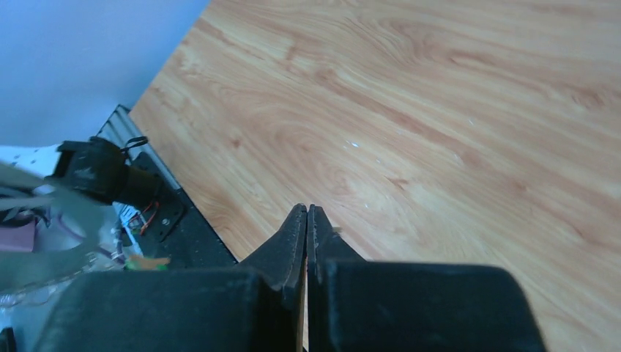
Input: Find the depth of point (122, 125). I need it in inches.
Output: I'd estimate 27.1 inches.
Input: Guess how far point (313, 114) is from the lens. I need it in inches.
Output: That's 17.0 inches.
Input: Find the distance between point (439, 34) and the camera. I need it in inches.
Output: I'd say 14.8 inches.
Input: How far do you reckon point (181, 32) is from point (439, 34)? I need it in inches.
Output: Approximately 23.1 inches.
